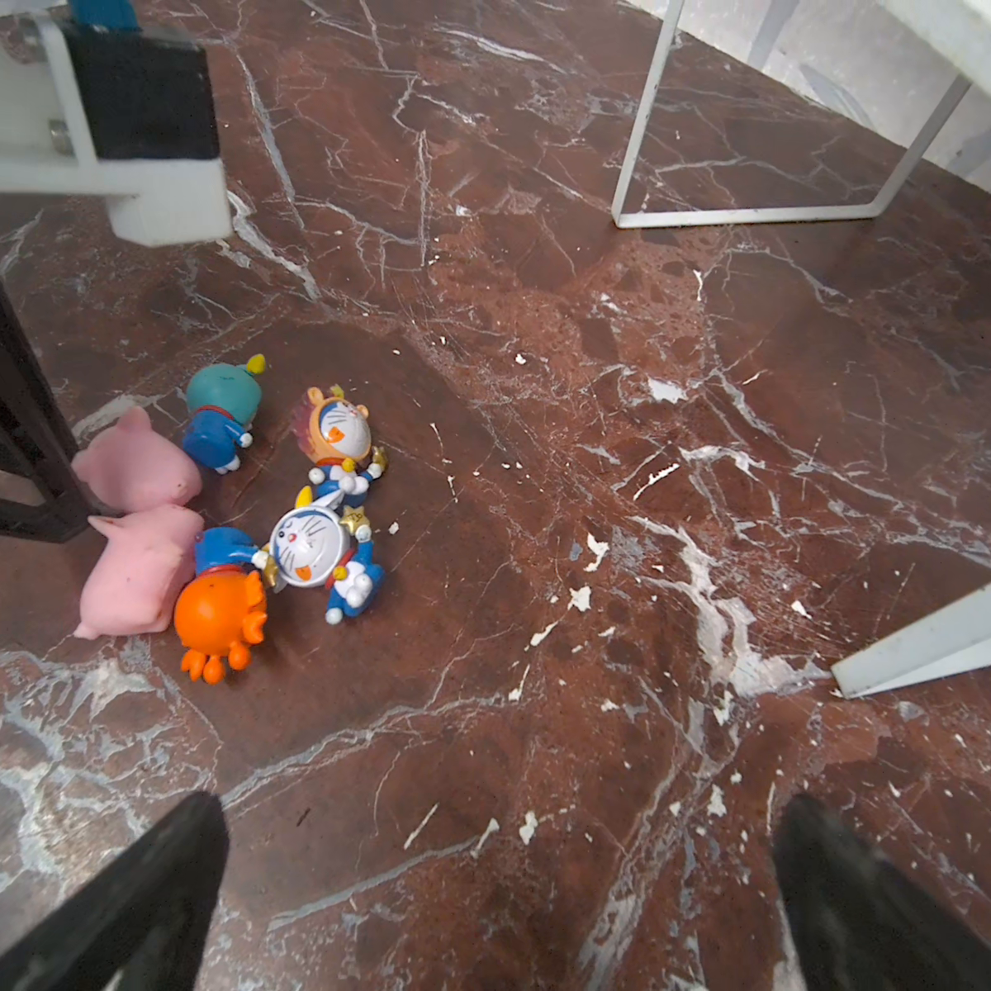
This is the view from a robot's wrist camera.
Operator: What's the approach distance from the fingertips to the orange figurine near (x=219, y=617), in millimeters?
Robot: 90 millimeters
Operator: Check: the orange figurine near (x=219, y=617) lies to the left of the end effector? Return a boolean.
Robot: true
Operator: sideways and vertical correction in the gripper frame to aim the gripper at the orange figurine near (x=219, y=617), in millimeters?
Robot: 90 millimeters to the left, then 30 millimeters down
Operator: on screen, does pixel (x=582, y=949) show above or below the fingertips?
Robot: below
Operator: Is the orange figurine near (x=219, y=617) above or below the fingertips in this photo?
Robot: above
